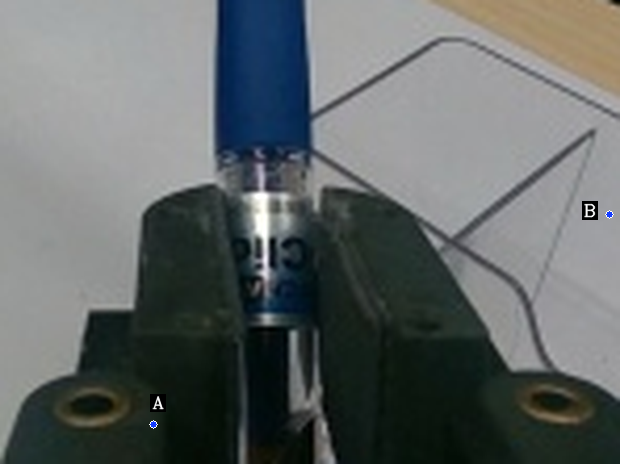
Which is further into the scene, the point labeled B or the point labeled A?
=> point labeled B
